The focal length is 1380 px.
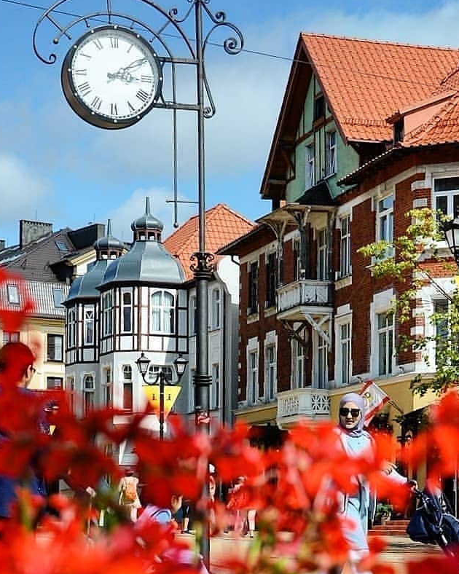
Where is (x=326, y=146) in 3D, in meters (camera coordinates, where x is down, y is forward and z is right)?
(-4.40, 43.52, 3.03)

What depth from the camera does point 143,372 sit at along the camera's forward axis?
3771cm

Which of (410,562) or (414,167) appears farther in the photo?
(414,167)

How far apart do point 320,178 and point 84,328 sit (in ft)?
106

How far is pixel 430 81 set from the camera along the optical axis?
45.0 metres

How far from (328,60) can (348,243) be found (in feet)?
19.8

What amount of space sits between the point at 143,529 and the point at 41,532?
42 cm

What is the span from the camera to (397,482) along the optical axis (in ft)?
7.11

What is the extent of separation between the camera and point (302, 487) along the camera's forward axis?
78.1 inches

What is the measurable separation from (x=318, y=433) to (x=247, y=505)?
21 centimetres

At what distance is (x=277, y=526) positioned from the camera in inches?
77.7

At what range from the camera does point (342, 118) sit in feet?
135

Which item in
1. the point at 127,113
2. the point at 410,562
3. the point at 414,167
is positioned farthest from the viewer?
the point at 414,167

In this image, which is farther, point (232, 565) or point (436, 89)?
point (436, 89)

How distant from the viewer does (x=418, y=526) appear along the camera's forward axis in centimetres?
1298

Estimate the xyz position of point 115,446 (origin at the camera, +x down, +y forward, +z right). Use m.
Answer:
(0.22, 1.86, -0.15)

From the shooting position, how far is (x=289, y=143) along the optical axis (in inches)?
1826

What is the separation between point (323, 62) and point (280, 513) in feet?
138

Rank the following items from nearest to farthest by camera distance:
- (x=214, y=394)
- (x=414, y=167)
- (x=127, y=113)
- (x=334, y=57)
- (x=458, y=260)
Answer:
(x=127, y=113)
(x=458, y=260)
(x=414, y=167)
(x=334, y=57)
(x=214, y=394)

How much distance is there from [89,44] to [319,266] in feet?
95.1

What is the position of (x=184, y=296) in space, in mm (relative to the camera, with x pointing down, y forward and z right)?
(488, 68553, -2209)

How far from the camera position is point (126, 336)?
68.7m

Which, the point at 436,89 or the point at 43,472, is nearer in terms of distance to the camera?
the point at 43,472
